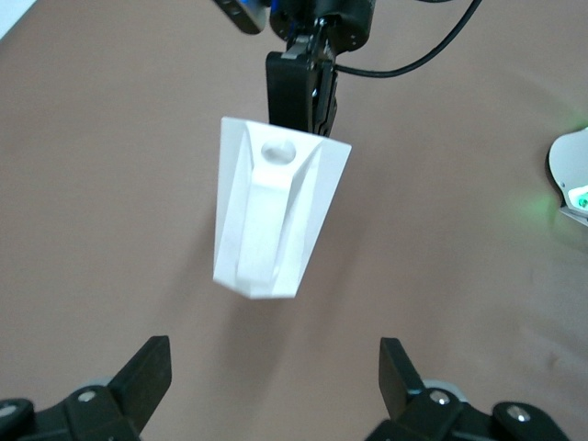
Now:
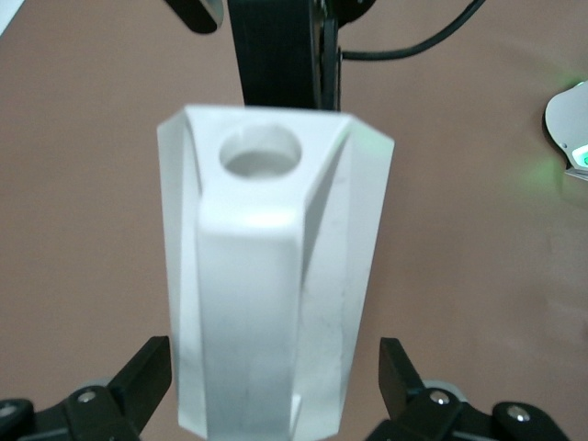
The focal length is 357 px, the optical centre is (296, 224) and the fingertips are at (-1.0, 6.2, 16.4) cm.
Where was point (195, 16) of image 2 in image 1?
[244, 23]
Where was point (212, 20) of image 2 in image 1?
[256, 28]
